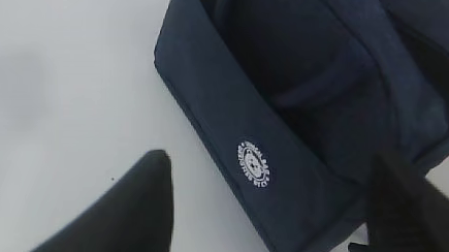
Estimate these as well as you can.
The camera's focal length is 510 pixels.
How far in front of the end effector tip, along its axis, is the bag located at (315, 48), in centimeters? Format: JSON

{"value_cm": 16}

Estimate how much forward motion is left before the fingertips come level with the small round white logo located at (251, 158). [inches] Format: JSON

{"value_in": 8}

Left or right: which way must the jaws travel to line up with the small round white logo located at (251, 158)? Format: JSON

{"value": "left"}

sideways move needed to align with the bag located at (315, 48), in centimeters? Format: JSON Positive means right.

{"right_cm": 3}

